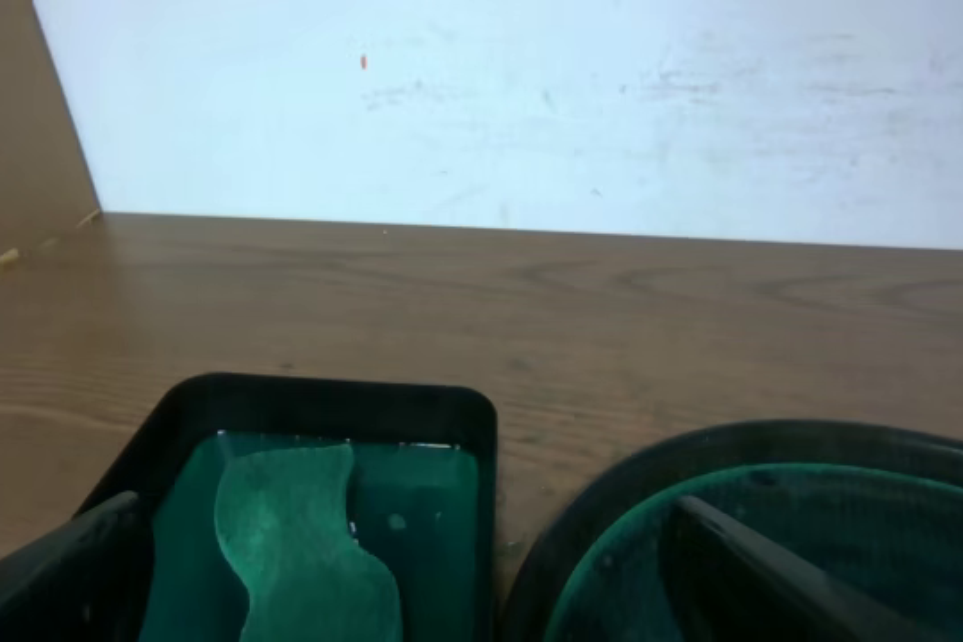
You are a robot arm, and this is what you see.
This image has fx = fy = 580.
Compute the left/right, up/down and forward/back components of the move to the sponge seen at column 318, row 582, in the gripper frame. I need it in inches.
Left 1.4 in / down 5.3 in / forward 3.9 in

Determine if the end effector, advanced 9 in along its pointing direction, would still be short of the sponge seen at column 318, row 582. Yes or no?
No

